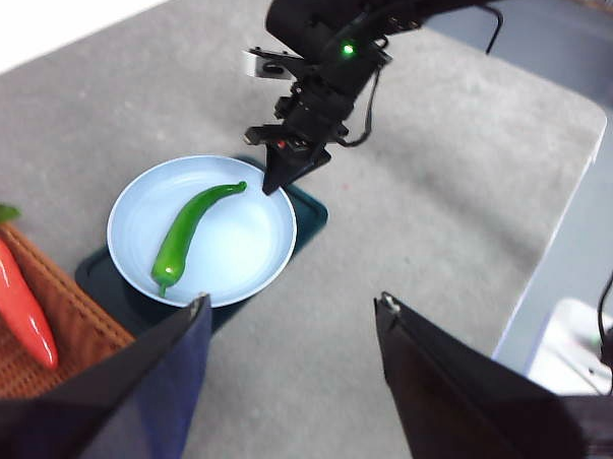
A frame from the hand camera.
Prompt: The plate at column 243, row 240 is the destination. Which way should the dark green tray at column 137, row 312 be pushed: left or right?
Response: right

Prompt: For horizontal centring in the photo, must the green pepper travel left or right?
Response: right

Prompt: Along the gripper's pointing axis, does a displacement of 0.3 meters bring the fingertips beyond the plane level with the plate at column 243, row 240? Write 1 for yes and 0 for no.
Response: 0

